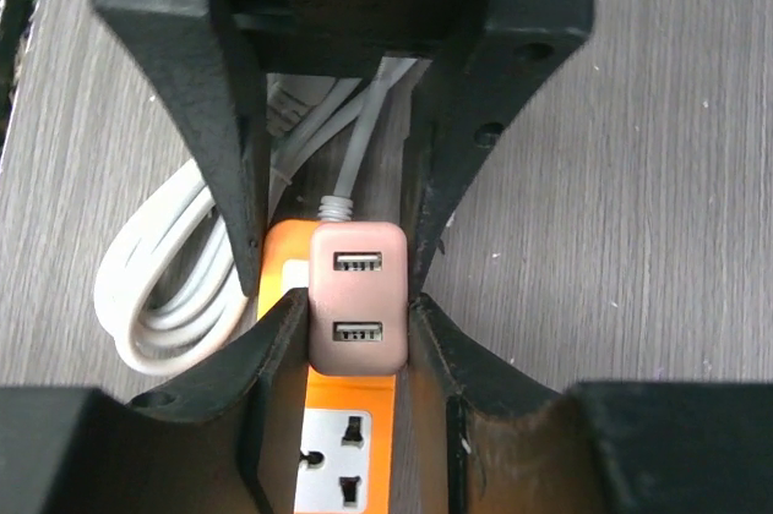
Question: Is the plug seen at (357, 250)'s width under 9.7 mm?
Answer: no

Question: How long is the plug seen at (357, 250) in reality?
Answer: A ruler laid along the plug seen at (357, 250) would read about 38 mm.

